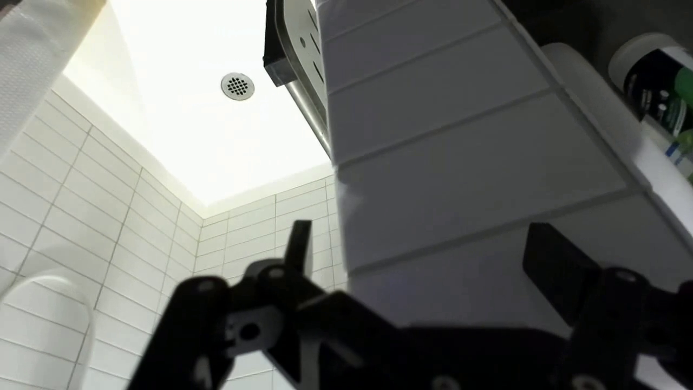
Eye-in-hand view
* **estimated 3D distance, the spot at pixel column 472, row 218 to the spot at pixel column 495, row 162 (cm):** 3.5
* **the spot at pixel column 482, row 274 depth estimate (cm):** 17.0
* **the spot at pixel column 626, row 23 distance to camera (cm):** 31.3
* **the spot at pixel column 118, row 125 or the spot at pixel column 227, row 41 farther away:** spot at pixel column 118, row 125
